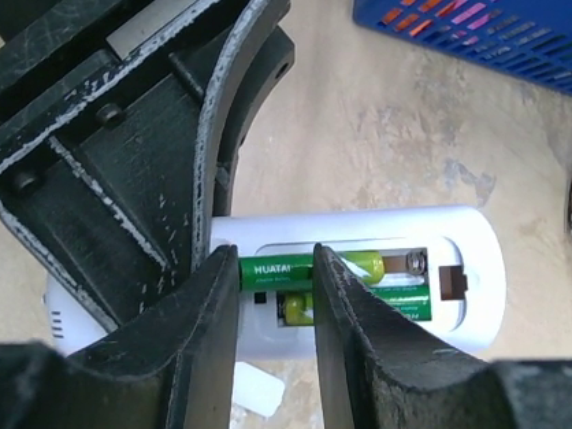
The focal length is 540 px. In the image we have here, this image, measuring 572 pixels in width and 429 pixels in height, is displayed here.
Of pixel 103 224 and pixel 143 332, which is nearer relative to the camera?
pixel 143 332

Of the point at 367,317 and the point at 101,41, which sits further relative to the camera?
the point at 101,41

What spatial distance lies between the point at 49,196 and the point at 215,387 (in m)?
0.084

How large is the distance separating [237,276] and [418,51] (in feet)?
1.289

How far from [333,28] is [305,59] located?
0.133ft

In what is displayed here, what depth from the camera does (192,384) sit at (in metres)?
0.074

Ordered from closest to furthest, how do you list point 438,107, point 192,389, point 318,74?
point 192,389 → point 318,74 → point 438,107

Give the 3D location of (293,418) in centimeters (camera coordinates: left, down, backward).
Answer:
(-0.5, 14.7, -39.4)

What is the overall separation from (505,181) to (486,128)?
5.2cm

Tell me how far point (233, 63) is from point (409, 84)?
1.160ft

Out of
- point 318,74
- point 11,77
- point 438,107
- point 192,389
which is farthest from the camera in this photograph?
point 438,107

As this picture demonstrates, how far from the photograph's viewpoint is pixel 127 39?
5.70 inches

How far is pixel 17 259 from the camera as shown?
0.341m

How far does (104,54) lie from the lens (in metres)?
0.139

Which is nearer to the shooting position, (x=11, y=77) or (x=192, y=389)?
(x=192, y=389)

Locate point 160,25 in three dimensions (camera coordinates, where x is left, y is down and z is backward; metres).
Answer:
(0.034, -0.052, -0.144)

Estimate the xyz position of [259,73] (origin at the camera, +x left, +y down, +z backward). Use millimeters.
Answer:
(9, -49, -187)

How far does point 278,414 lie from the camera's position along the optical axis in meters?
0.390

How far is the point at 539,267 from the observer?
0.492m

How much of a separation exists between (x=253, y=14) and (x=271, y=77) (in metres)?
0.053

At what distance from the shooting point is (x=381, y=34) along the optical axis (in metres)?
0.461

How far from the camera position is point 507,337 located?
0.469 m

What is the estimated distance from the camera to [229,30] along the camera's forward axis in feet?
0.486
